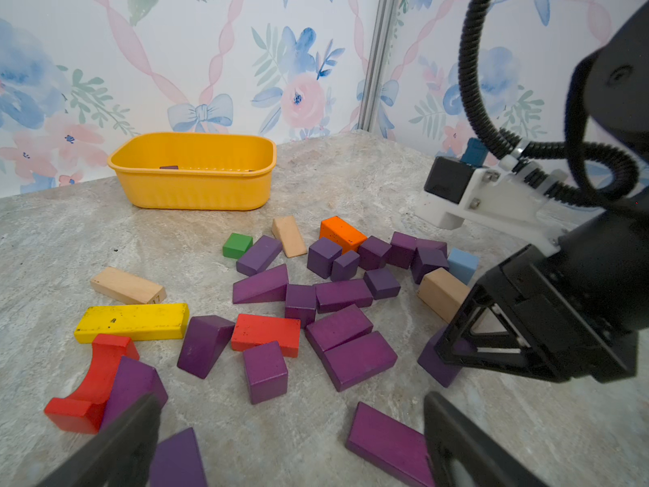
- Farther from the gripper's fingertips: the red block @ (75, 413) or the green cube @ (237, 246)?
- The green cube.
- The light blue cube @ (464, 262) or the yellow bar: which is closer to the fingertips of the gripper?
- The yellow bar.
